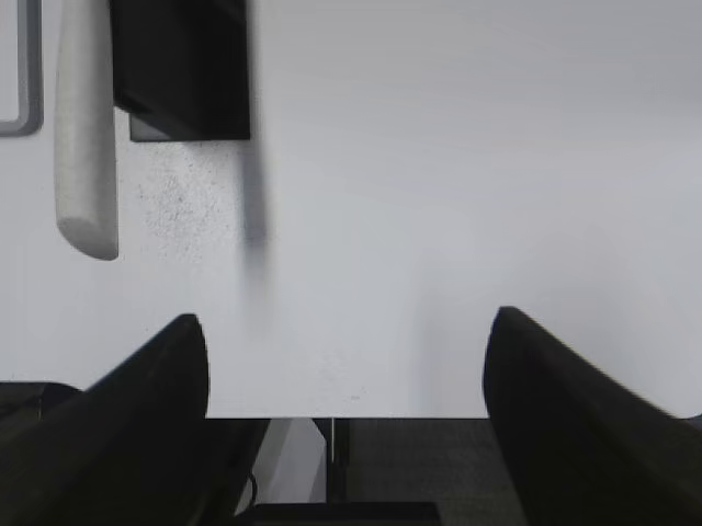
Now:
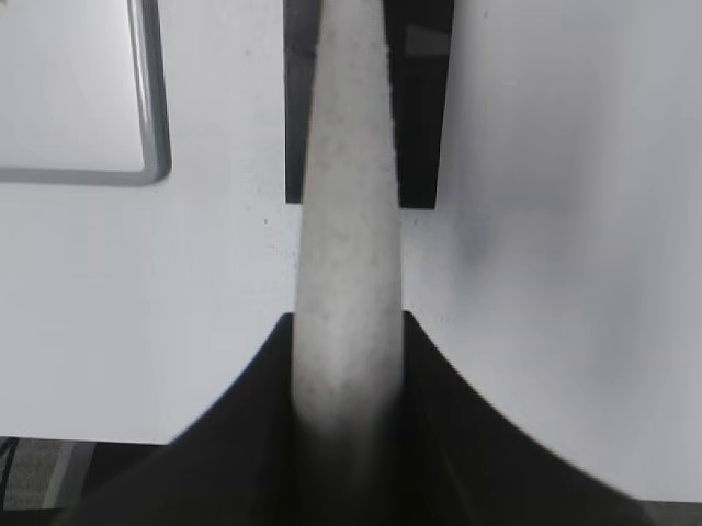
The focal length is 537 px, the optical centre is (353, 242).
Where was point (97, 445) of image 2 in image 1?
out of view
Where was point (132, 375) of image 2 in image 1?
out of view
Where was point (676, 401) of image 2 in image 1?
[493, 298]
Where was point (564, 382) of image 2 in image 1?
[388, 285]
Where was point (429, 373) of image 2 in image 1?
on the gripper
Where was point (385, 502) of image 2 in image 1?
moved
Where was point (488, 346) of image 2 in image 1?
[315, 254]
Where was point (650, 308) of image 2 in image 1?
[446, 206]
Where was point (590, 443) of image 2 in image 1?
[425, 350]
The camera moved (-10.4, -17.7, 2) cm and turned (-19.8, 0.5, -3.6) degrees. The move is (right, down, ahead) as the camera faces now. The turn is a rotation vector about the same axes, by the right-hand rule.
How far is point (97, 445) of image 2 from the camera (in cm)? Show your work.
Match in image 1: out of view, so can't triangulate
Estimated depth ≈ 35.3 cm
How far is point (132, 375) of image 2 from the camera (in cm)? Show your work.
Match in image 1: out of view, so can't triangulate
Estimated depth ≈ 32.9 cm
